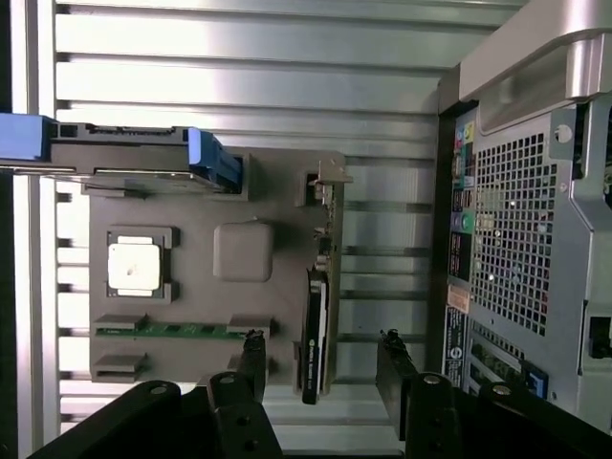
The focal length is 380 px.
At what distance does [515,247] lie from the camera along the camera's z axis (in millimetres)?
228

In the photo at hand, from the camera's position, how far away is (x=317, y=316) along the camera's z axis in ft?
0.841

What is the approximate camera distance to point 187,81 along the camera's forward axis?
32.5cm

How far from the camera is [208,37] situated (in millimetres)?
323

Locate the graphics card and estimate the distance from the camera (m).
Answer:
[314, 330], 0.258 m

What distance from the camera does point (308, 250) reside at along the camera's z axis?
1.084ft

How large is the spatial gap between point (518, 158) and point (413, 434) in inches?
7.99

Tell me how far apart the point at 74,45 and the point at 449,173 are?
13.43 inches

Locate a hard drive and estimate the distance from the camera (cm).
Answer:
(134, 163), 17.3 cm

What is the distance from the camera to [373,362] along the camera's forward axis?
0.344 meters

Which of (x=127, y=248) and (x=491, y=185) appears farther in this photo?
(x=127, y=248)

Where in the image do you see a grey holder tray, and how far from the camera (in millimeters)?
(285, 239), 329 millimeters

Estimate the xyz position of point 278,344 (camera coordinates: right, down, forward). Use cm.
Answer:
(-2.3, 9.8, 33.4)

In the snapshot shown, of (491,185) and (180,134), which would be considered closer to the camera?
(180,134)

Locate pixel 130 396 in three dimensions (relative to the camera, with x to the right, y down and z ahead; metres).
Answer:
(-0.043, 0.040, 0.092)

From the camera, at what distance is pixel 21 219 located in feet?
1.071

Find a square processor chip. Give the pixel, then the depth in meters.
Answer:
(134,266), 0.310 meters

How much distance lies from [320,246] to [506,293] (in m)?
0.123

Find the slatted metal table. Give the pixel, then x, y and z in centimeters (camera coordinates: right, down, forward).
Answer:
(239,77), at (-5.7, -13.5, 32.5)

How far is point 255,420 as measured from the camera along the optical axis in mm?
82

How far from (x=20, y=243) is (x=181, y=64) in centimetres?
21.1

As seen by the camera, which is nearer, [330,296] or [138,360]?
[330,296]

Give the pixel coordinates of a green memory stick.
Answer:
(183, 330)
